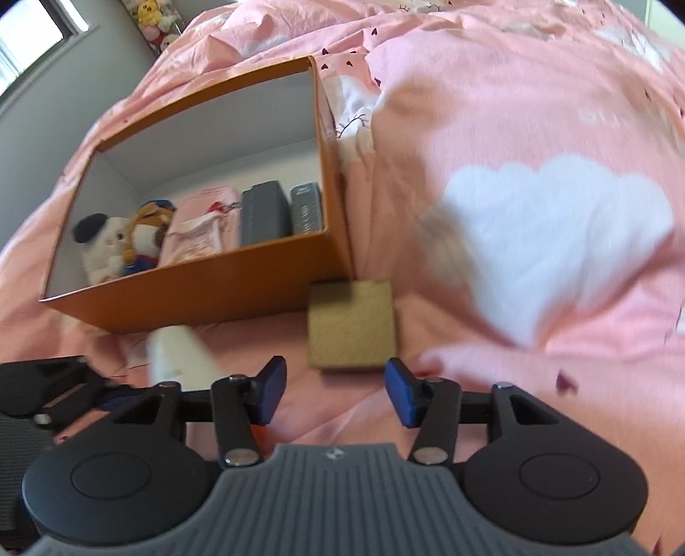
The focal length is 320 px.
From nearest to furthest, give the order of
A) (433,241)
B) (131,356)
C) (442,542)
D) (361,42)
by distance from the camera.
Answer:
(442,542), (433,241), (131,356), (361,42)

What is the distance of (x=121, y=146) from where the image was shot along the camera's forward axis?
290 mm

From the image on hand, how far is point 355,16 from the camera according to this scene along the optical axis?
414mm

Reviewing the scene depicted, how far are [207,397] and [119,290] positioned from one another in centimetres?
17.2

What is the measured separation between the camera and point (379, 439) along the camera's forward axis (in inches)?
6.67

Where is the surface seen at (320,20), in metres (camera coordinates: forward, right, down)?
(0.424, -0.032, -0.478)

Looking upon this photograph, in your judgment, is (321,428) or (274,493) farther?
(321,428)

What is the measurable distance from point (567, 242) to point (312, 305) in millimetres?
157

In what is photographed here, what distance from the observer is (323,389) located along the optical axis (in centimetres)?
22.3

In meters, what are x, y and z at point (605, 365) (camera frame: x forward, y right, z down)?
(0.101, 0.116, 0.034)

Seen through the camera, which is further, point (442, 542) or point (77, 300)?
point (77, 300)

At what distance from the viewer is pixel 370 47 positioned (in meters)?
0.372

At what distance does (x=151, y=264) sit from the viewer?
26.3 centimetres

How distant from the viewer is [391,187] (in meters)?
0.227

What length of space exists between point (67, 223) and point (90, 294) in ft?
0.410

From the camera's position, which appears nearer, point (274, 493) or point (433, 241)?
point (274, 493)

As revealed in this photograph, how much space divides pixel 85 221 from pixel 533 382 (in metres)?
0.367

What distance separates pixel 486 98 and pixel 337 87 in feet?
0.688

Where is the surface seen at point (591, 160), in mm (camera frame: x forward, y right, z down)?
(123, 137, -69)

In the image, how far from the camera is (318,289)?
0.212m

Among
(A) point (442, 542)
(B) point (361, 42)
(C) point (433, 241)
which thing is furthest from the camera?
(B) point (361, 42)

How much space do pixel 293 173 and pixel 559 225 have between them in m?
0.263

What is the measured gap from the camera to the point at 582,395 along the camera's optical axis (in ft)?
0.292
